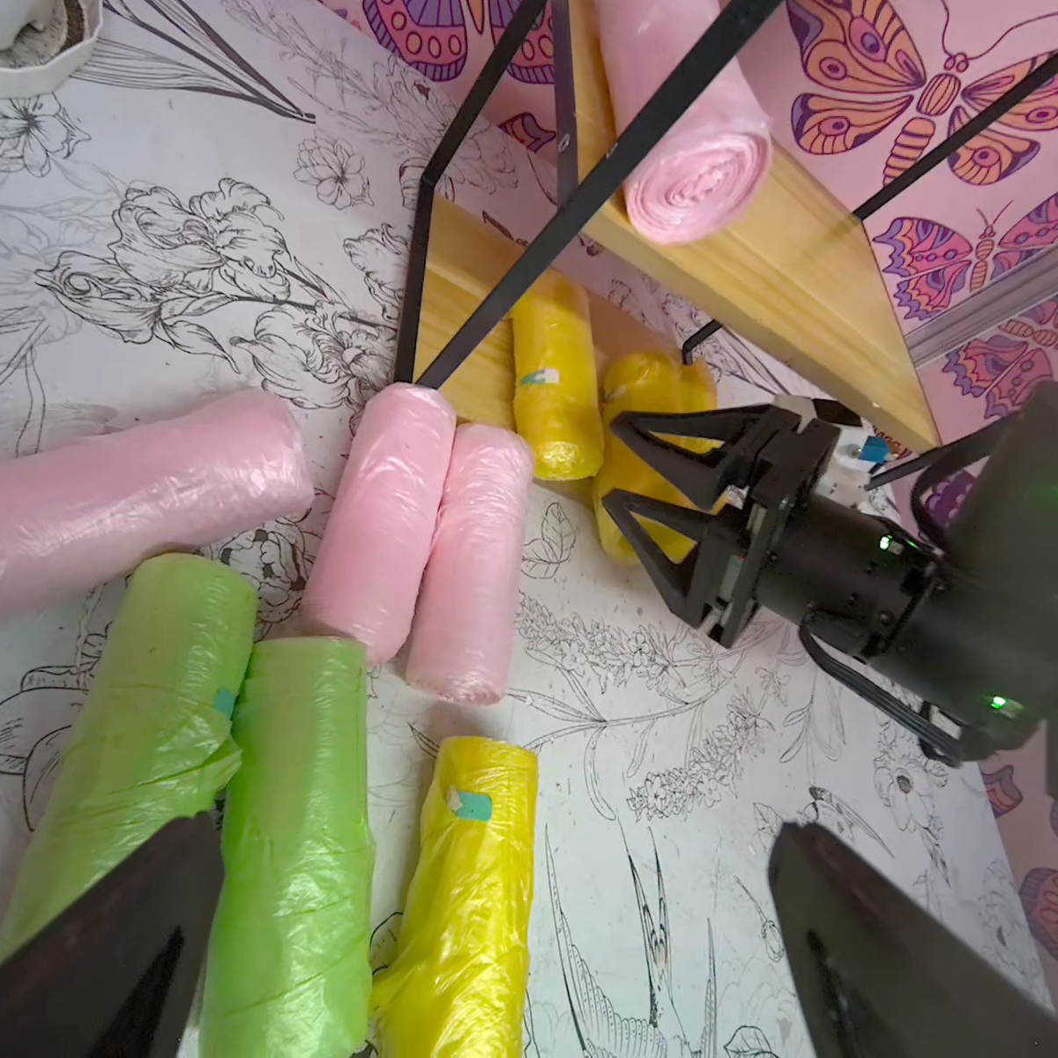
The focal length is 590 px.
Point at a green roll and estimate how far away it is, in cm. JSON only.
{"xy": [154, 755], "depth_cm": 19.6}
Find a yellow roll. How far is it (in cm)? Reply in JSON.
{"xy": [449, 997], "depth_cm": 22.7}
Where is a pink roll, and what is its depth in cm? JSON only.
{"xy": [2, 538], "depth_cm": 20.0}
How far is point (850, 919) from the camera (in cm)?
8.1
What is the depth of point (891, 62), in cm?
54.3
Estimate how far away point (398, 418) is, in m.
0.308
